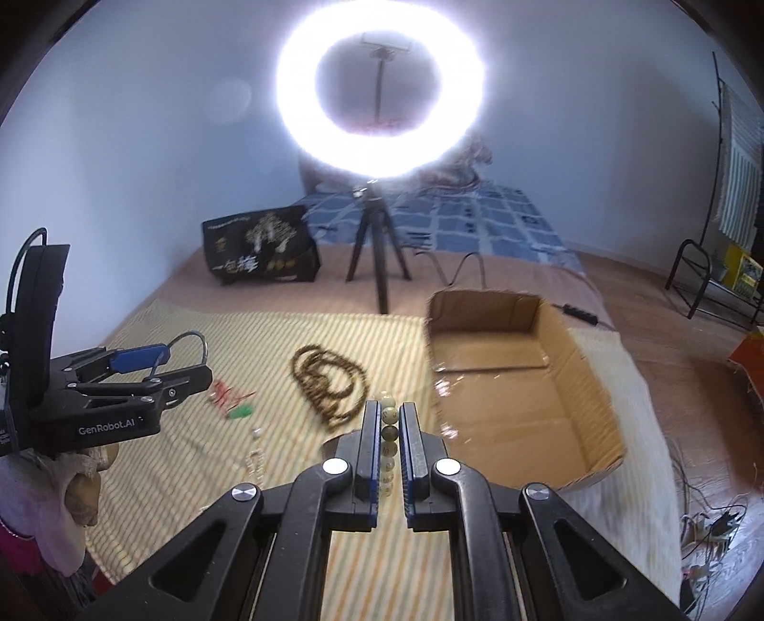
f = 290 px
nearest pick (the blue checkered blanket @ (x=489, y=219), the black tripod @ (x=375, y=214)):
the black tripod
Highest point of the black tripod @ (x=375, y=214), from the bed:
6.1 in
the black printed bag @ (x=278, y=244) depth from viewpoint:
19.6 in
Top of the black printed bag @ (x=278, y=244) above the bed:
4.9 in
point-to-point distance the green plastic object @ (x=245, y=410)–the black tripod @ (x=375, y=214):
12.7 in
